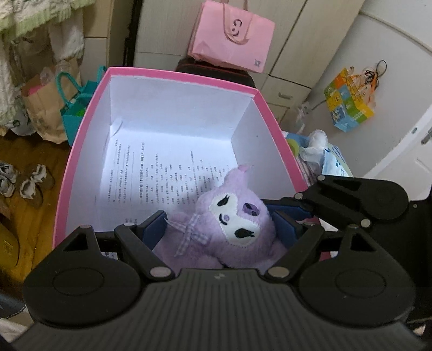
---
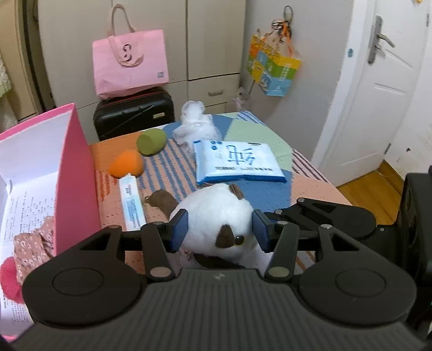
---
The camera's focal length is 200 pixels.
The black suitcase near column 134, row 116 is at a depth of 74 cm.
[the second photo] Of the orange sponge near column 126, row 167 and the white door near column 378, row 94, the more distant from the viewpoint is the white door.
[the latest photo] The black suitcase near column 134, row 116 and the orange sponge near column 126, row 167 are 57 cm apart.
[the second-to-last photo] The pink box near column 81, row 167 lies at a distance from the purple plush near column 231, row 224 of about 13 cm.
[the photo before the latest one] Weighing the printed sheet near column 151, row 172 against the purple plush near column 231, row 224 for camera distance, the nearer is the purple plush.
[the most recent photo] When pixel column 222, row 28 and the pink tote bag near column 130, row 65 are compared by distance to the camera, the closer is the pink tote bag near column 130, row 65.
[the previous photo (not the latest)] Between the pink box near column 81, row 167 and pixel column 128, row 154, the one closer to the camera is the pink box near column 81, row 167.
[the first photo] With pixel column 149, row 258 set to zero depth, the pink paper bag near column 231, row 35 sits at 61 cm.
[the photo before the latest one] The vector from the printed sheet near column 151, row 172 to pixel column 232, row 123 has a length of 14 cm.
